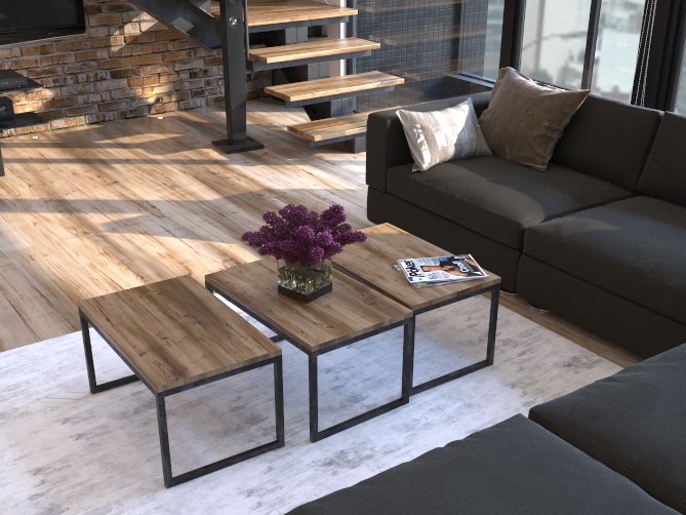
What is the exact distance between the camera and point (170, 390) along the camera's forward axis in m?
2.52

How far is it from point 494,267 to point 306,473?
1517mm

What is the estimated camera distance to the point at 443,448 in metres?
2.24

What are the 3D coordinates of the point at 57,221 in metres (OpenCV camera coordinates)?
(-1.46, -0.18, 4.66)

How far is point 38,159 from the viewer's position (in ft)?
18.5

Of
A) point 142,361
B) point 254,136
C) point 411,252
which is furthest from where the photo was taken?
point 254,136

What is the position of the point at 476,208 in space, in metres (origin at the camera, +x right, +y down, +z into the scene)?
(0.57, -0.20, 3.88)

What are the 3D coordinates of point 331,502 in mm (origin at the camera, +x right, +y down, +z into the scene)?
(-26, 553, 2028)

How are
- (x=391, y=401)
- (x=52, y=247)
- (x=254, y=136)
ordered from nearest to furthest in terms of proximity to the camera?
(x=391, y=401) < (x=52, y=247) < (x=254, y=136)

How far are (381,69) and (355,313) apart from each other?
3.72m

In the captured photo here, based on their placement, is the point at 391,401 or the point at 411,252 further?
the point at 411,252

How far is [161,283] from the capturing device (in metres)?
3.12

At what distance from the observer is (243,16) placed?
6.00 meters

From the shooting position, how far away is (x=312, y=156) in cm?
571

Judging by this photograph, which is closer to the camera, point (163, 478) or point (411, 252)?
point (163, 478)

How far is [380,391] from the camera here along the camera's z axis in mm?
3133

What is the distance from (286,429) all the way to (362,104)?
405cm

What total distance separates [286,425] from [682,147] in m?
2.08

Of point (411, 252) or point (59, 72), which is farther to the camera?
point (59, 72)

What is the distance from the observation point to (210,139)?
6068 mm

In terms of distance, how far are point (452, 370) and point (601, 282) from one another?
66 centimetres

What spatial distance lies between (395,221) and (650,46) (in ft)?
4.92

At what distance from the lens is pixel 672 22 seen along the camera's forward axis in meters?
4.38
